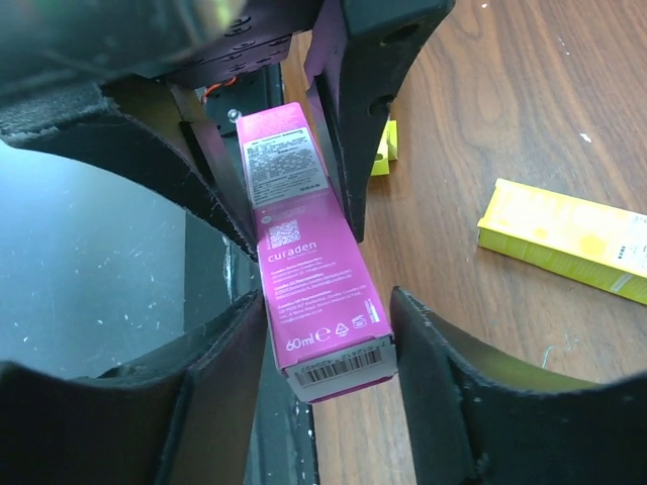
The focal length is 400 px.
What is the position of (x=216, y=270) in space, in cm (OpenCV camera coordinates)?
(-10.1, 1.9, 35.0)

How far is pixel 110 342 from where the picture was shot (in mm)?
371

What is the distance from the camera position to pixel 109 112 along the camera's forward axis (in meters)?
0.073

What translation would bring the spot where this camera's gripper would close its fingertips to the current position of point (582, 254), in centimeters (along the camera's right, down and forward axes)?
(14.5, -1.5, 7.5)

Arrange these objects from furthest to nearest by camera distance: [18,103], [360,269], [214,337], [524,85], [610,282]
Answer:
[524,85] > [610,282] > [360,269] > [214,337] > [18,103]

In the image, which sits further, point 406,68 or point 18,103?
point 406,68

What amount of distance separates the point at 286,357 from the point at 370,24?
9.2 cm

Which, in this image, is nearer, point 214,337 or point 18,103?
point 18,103

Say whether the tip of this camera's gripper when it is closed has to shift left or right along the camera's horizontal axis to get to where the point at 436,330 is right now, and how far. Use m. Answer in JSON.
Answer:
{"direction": "right", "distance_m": 0.028}

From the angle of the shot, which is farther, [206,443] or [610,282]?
[610,282]

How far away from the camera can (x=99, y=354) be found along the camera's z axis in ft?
1.217

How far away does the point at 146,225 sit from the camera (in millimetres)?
399

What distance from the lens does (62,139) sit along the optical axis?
0.250 feet

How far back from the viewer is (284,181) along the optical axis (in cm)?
18.0

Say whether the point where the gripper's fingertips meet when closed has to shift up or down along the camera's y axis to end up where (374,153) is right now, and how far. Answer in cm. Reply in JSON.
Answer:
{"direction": "up", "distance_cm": 4.9}

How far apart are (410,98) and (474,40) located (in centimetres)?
7.1

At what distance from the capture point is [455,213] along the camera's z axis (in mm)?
295

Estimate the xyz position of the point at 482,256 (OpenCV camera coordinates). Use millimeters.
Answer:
(106, 5, 279)

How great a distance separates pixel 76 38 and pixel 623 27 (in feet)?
1.191

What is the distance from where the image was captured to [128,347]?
362 mm

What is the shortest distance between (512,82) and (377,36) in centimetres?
27.8

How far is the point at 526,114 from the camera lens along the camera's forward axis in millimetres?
297

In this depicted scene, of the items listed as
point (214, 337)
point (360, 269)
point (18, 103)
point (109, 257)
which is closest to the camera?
point (18, 103)

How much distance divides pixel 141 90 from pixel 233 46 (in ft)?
0.105

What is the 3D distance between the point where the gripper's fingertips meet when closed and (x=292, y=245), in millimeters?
24

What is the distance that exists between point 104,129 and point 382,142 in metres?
0.235

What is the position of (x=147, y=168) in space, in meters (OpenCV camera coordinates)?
(-0.047, -0.020, 0.100)
